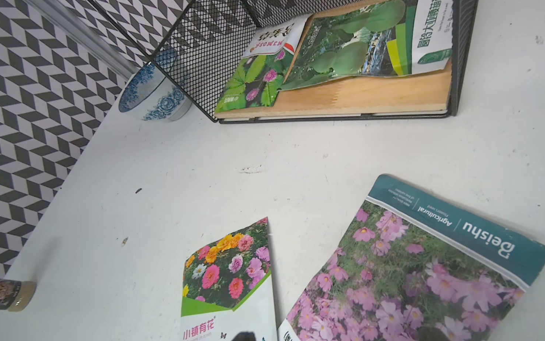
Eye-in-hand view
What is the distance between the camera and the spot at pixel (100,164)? 49.8 cm from the camera.
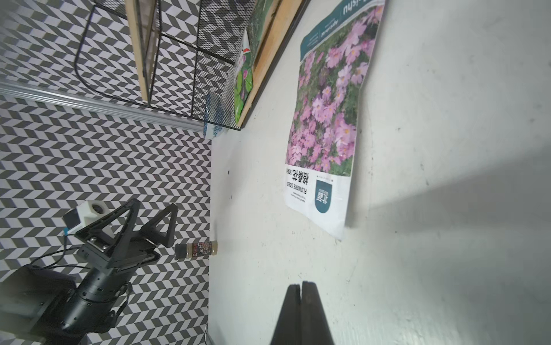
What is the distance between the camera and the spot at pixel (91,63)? 59.4 cm from the camera.
